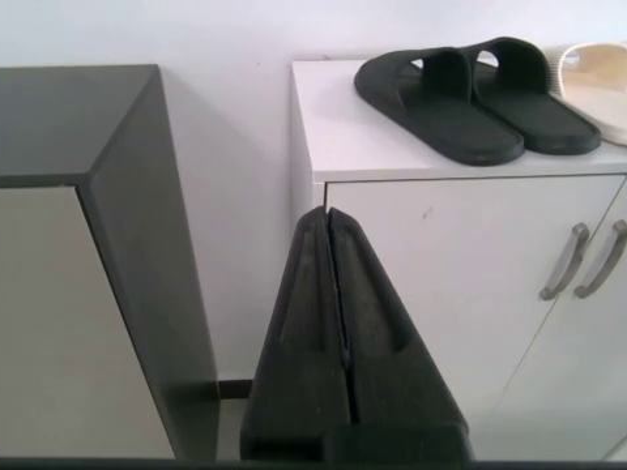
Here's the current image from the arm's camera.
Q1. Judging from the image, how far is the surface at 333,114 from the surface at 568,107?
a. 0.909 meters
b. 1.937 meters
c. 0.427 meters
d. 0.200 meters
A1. d

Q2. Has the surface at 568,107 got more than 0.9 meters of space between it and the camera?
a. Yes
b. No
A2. b

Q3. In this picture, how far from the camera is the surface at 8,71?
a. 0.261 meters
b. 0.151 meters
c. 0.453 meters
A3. c

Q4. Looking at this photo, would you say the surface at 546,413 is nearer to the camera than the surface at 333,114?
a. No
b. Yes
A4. a

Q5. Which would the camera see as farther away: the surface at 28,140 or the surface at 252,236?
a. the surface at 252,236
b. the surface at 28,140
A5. a

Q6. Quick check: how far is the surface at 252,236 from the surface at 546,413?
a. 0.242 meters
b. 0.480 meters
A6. b

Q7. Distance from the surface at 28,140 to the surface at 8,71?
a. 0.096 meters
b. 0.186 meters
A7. b

